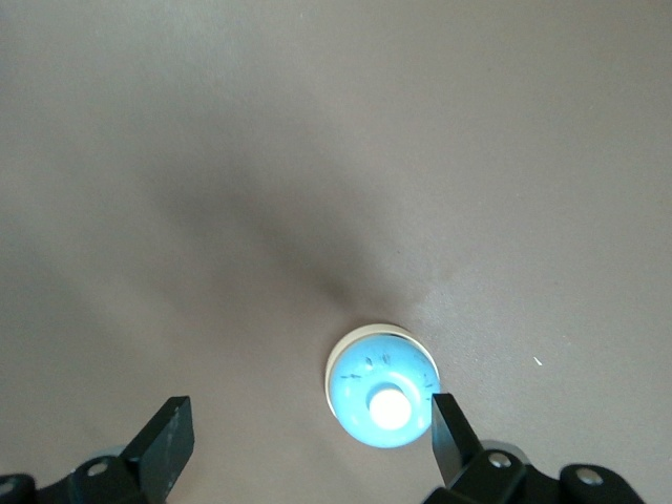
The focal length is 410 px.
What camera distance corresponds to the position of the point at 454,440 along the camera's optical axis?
0.12 metres

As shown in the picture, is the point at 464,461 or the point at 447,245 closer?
the point at 464,461

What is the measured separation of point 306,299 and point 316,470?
0.336 ft

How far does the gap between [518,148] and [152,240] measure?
0.709ft

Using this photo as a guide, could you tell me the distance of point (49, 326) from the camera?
0.24 m

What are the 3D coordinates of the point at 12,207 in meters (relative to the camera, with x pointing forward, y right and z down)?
(0.235, -0.191, -0.027)

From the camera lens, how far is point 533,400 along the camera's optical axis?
236mm

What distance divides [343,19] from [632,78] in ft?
0.54

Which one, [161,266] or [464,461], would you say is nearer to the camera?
[464,461]

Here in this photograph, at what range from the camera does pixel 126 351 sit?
0.780ft

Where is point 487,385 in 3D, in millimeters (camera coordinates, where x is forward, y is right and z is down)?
(236, 87, 77)

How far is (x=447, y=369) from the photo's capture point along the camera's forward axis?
23.6 centimetres

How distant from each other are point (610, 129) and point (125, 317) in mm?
299

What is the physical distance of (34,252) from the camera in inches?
9.28

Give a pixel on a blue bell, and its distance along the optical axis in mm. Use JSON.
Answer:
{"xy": [383, 385], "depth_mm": 199}

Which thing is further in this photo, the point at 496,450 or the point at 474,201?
the point at 474,201

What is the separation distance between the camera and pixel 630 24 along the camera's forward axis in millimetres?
225

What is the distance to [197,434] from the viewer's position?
240 mm
